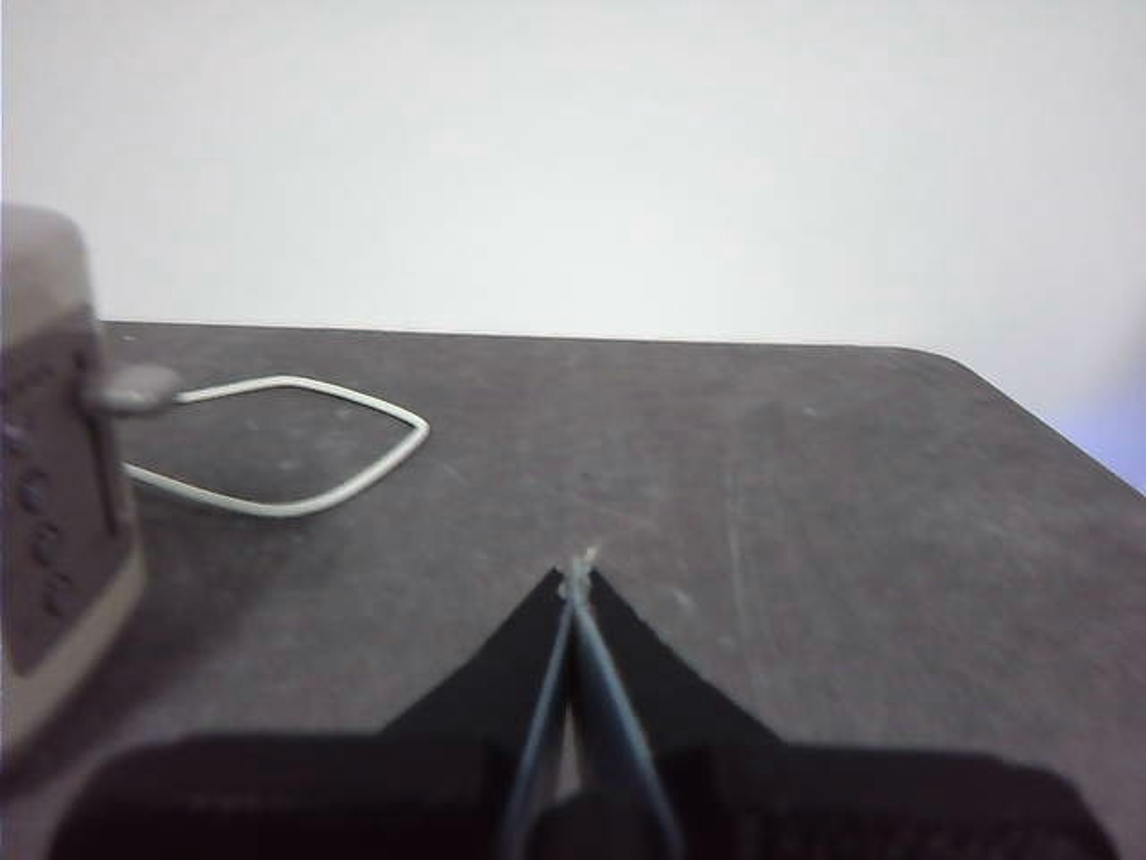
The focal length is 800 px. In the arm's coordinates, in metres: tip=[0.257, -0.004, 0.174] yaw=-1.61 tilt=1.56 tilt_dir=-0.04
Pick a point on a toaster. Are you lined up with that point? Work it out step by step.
Toaster: at (54, 520)
Spot straight below the gripper: below the picture
Offset right in the picture ~ -0.177 m
Offset up in the picture ~ 0.133 m
Picture right, in the arm's axes = (cos(yaw), sin(yaw)) = (cos(-1.61), sin(-1.61)) = (-0.039, -0.999)
Picture up, in the arm's axes = (-sin(yaw), cos(yaw)) = (0.999, -0.039)
Move = offset right * picture right + offset up * picture up = -0.177 * (-0.039, -0.999) + 0.133 * (0.999, -0.039) = (0.140, 0.172) m
Target = tip + move = (0.257, -0.004) + (0.140, 0.172) = (0.397, 0.168) m
Length of the move = sqrt(0.140**2 + 0.172**2) = 0.222 m
Lined up (within 0.02 m)? 0.222 >= 0.02, so no
